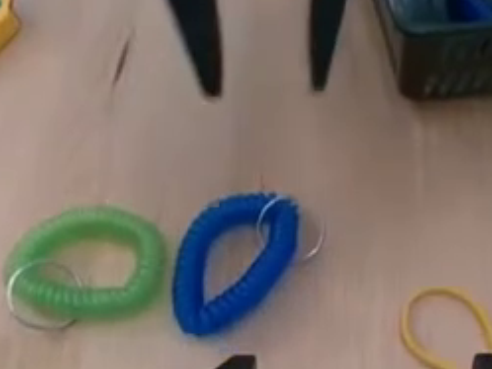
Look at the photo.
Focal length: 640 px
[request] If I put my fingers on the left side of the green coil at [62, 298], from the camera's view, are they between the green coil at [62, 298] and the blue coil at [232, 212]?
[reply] No.
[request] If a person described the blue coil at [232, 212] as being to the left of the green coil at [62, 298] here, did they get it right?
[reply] No.
